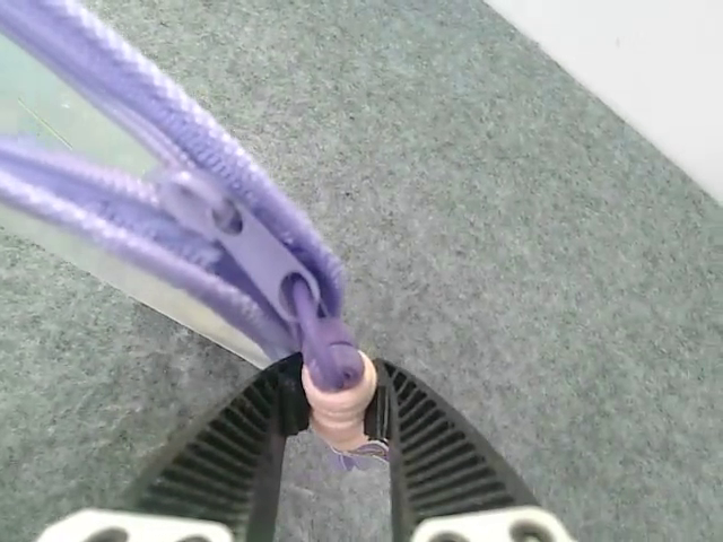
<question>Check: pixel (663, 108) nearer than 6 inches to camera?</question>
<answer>No.</answer>
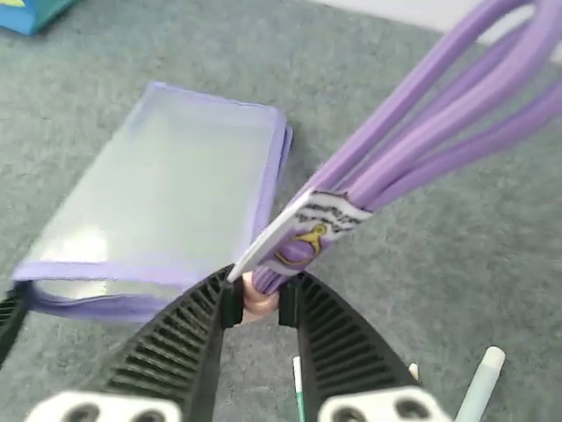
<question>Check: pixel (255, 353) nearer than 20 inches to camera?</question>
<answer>Yes.</answer>
